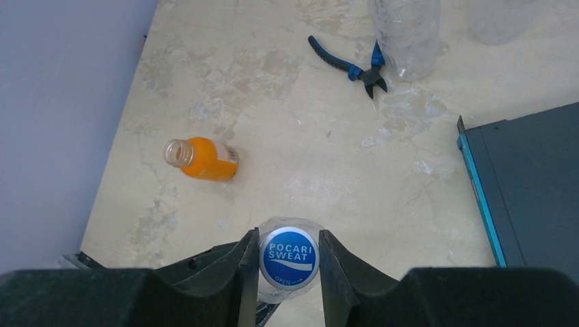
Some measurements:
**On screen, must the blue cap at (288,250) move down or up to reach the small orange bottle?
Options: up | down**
up

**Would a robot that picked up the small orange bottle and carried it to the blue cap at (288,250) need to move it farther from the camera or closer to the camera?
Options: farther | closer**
closer

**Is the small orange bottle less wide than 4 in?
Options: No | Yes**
Yes

